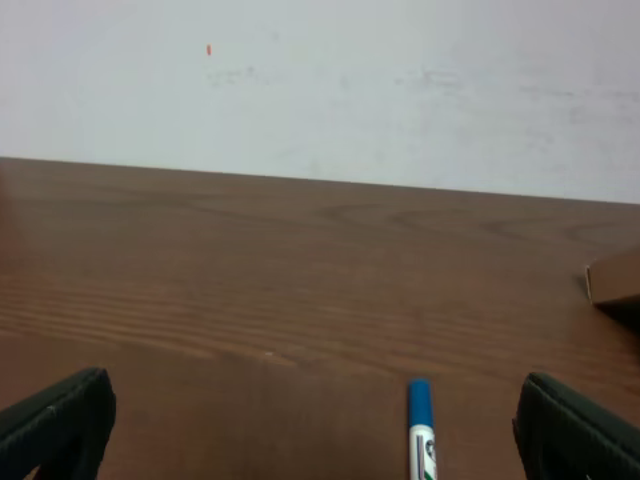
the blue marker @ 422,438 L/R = right
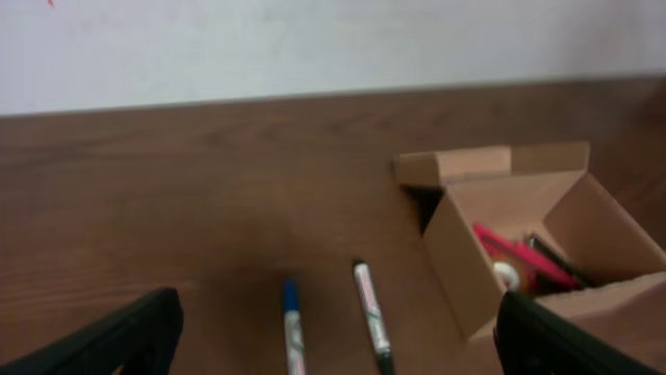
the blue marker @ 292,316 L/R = left
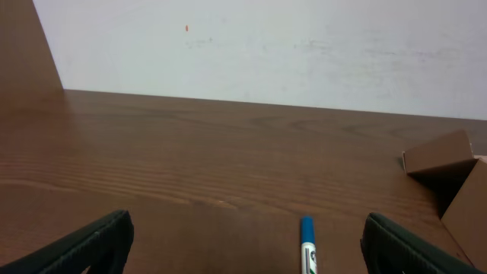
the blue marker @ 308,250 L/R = right
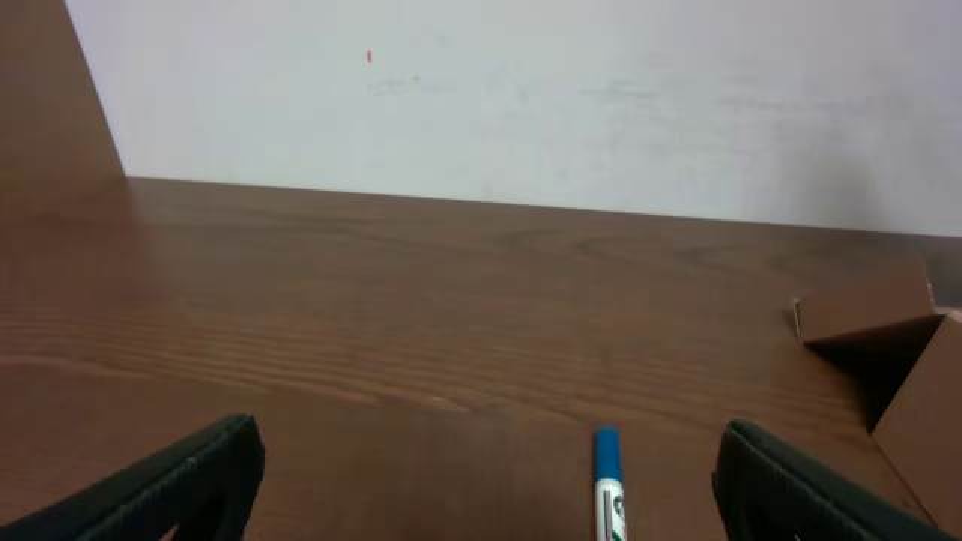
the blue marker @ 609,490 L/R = right
